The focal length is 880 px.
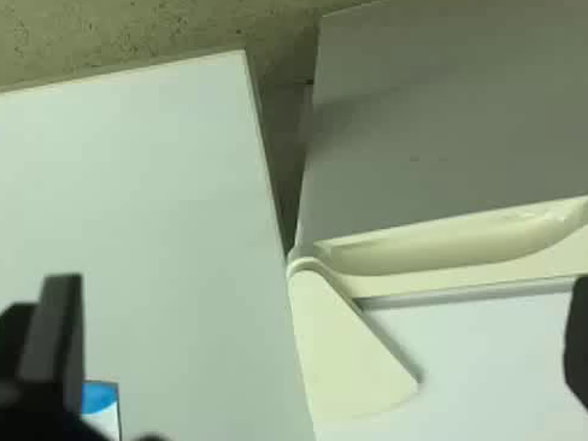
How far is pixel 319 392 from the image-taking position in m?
0.584

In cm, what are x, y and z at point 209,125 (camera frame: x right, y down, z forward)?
(-6.9, -7.7, 71.1)

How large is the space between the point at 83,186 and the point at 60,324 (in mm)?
626

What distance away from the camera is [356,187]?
1.988 ft

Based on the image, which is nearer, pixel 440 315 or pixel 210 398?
pixel 440 315

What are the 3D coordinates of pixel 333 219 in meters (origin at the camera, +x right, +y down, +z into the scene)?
(0.023, 0.000, 0.562)

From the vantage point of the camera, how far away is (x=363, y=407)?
23.22 inches

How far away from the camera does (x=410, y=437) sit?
0.615 meters

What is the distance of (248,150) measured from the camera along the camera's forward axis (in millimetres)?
716

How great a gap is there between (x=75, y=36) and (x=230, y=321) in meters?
0.899

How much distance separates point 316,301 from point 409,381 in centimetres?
8.9

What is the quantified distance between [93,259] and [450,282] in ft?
1.137

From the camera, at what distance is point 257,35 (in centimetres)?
146.8

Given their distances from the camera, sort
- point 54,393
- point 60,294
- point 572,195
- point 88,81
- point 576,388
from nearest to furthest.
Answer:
point 54,393 < point 60,294 < point 576,388 < point 572,195 < point 88,81

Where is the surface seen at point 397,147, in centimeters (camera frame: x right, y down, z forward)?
(7.3, -5.3, 66.2)

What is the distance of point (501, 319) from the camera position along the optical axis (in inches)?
22.57

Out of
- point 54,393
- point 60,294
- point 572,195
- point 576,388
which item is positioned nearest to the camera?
point 54,393

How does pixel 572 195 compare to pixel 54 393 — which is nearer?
pixel 54 393

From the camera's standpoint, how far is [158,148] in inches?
28.38

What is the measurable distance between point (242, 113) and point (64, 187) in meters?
0.169

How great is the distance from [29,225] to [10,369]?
0.667 m

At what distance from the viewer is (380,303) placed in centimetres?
56.3

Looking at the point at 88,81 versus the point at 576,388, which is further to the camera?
the point at 88,81
